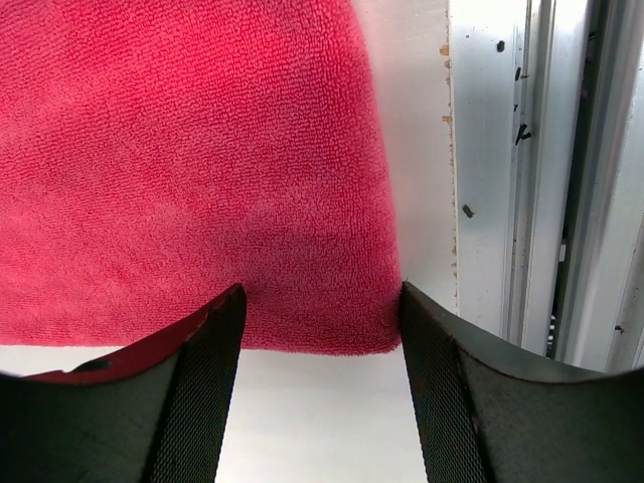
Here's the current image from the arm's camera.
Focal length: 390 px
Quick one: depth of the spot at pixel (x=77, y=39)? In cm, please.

12.4 cm

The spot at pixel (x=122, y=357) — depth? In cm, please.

8.0 cm

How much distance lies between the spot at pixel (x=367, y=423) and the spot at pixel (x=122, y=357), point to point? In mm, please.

154 mm

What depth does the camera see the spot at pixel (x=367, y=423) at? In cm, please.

20.0 cm

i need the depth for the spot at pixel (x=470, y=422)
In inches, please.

3.0 in

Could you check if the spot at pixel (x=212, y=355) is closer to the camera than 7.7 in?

yes

